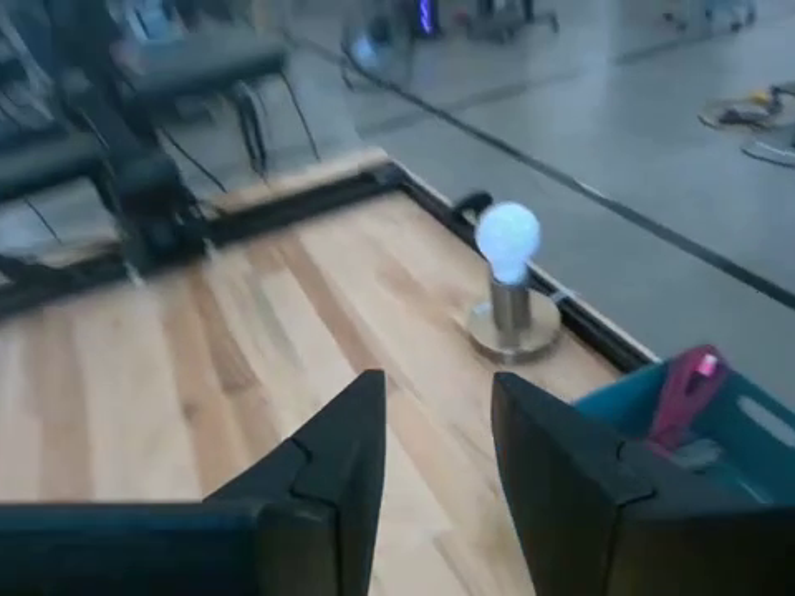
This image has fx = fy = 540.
[request] How far across, left or right, is the teal bin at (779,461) from the jaws? Reply in plain English.
[reply] 0.273 meters right to line up with the teal bin.
[request] The teal bin: does the gripper go up or down in its camera picture to point straight at it? Reply in plain English.
[reply] Direction: down.
